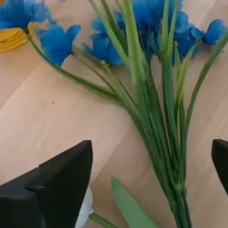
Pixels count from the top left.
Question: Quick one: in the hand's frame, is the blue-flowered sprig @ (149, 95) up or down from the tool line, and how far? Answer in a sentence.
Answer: Jog 23 millimeters up.

